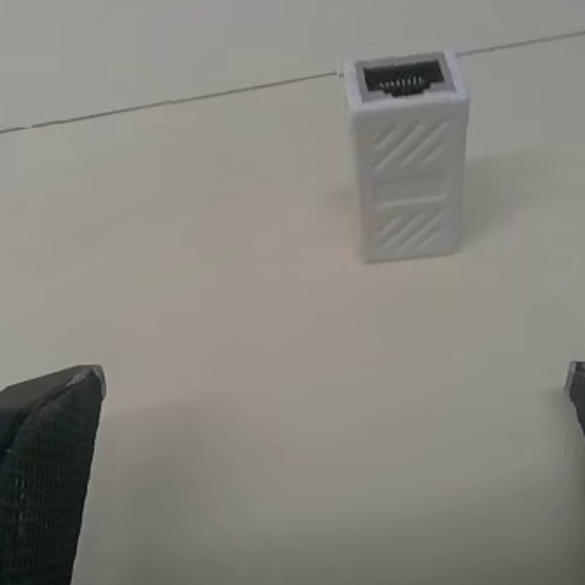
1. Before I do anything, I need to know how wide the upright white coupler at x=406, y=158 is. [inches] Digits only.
0.7
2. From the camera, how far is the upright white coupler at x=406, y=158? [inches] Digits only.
4.4
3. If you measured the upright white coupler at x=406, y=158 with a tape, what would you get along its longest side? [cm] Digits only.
3.5
